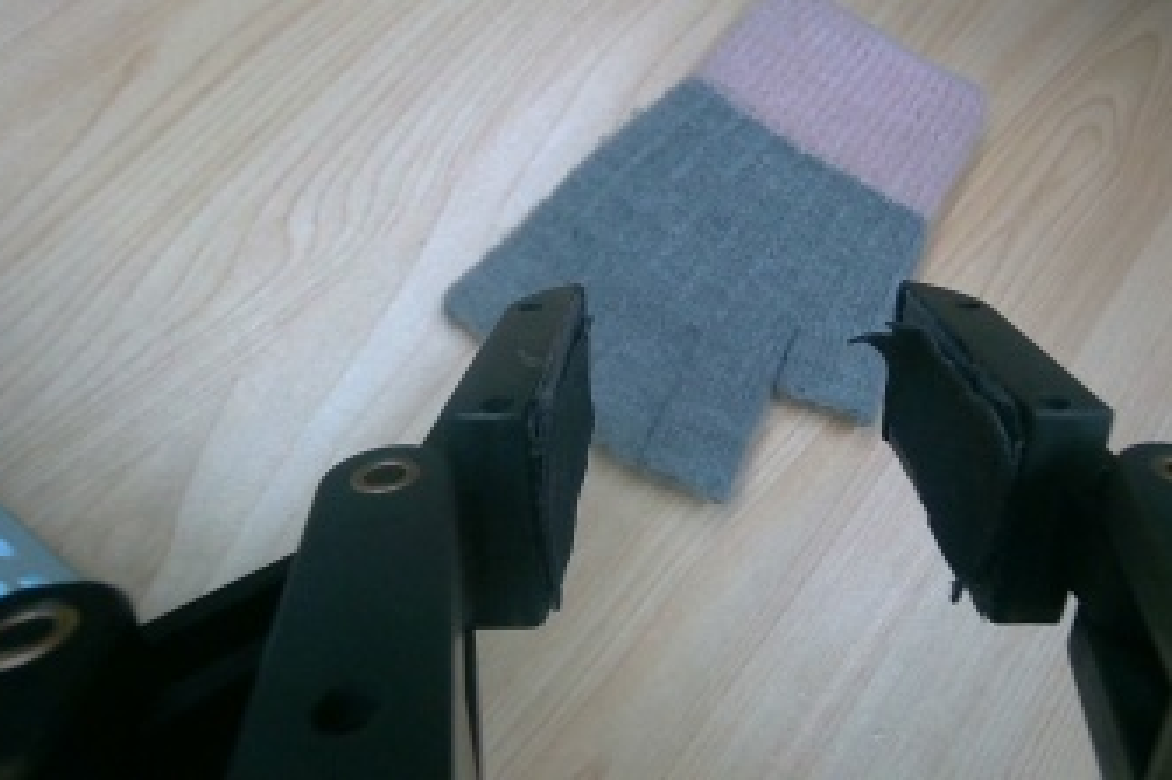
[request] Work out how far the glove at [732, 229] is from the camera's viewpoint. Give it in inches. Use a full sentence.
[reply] The camera is separated from the glove at [732, 229] by 8.6 inches.
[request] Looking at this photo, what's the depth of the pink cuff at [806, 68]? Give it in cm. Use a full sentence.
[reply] The depth of the pink cuff at [806, 68] is 24.4 centimeters.
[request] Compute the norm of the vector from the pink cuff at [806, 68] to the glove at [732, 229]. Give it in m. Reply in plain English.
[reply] Straight-line distance, the pink cuff at [806, 68] to the glove at [732, 229]: 0.067 meters.
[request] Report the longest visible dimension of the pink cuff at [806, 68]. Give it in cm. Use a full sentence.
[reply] The length of the pink cuff at [806, 68] is about 8.5 centimeters.
